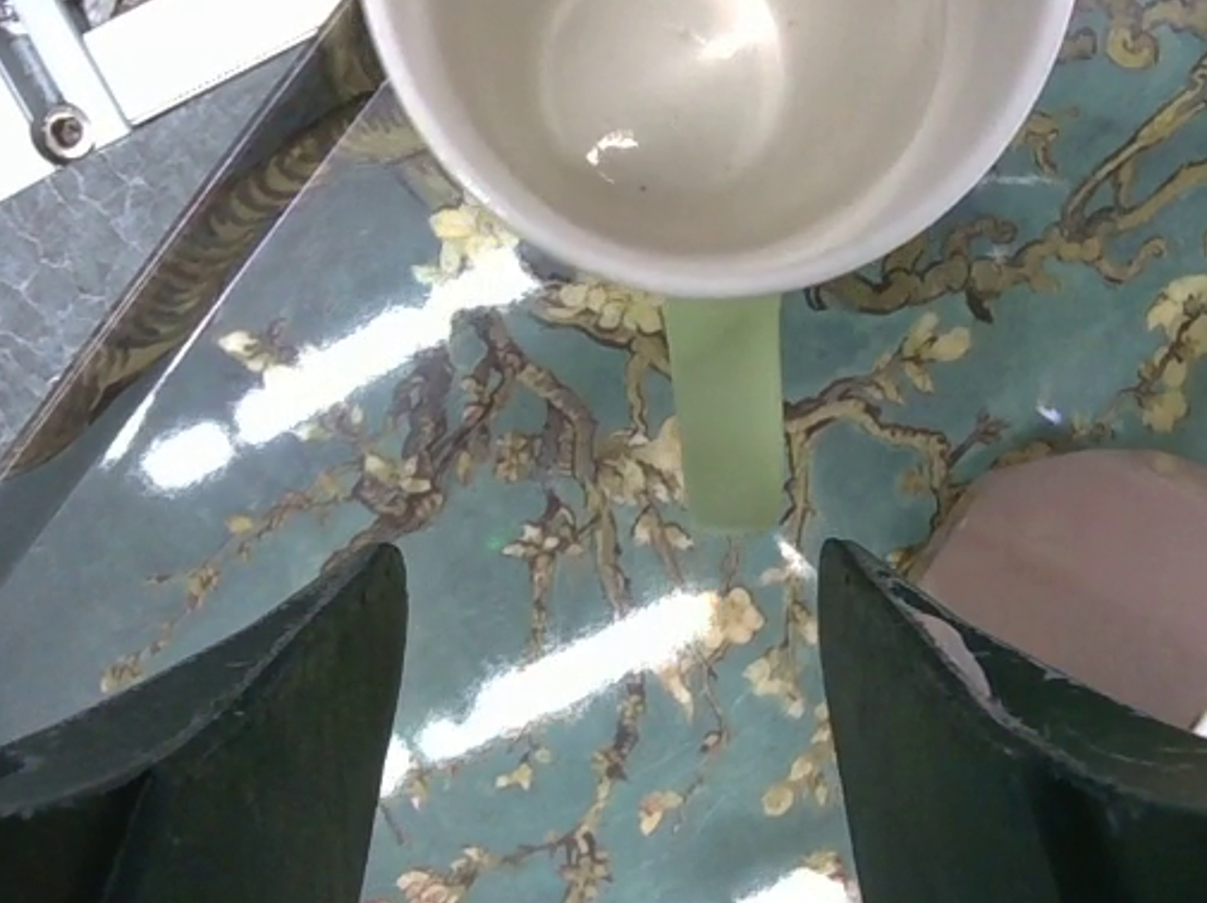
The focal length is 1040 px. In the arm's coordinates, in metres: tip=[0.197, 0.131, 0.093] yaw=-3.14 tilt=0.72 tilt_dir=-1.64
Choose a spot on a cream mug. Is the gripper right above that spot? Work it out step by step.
Cream mug: at (720, 51)
Where the gripper would land: (586, 465)
Offset right in the picture ~ 0.027 m
Offset up in the picture ~ 0.085 m
Picture right, in the arm's axes = (cos(yaw), sin(yaw)) = (cos(-3.14), sin(-3.14)) = (-1.000, -0.002)
Picture up, in the arm's axes = (-sin(yaw), cos(yaw)) = (0.002, -1.000)
Move = offset right * picture right + offset up * picture up = 0.027 * (-1.000, -0.002) + 0.085 * (0.002, -1.000) = (-0.027, -0.085) m
Target = tip + move = (0.197, 0.131) + (-0.027, -0.085) = (0.170, 0.046) m
Distance to move = sqrt((-0.027)**2 + (-0.085)**2) = 0.089 m
Lined up (within 0.02 m)? 0.089 >= 0.02, so no
